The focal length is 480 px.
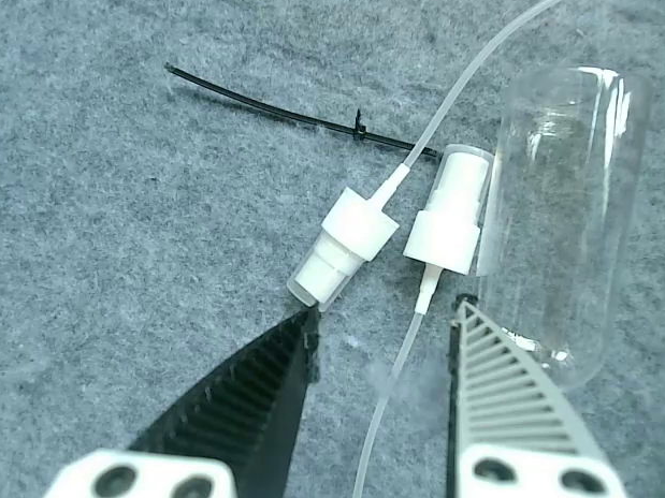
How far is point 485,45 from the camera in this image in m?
0.176

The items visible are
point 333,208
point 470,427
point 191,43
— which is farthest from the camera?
point 191,43

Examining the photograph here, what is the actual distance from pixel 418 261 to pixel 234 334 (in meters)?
0.075

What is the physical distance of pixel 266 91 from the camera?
18.5 centimetres

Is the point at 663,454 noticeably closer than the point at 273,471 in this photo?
No

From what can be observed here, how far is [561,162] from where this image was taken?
0.173 m

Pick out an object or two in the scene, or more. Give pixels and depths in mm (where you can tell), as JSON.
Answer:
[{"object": "black zip tie", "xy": [291, 117]}, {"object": "capless bottle", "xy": [560, 206], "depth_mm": 173}]

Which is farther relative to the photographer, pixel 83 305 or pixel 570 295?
pixel 83 305

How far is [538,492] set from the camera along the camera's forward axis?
0.223 ft

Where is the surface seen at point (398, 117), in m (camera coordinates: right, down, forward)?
(0.024, -0.049, 0.180)

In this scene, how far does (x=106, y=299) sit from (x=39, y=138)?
0.070 metres

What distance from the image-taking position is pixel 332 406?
0.182 meters

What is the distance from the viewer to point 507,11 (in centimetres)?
17.5

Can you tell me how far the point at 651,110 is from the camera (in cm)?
17.0

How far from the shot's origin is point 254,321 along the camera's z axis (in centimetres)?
18.6

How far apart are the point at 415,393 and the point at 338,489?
4.6cm

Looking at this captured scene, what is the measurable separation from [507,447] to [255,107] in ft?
0.488

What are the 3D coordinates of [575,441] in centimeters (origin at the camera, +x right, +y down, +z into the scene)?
(3.9, 3.1, 7.9)
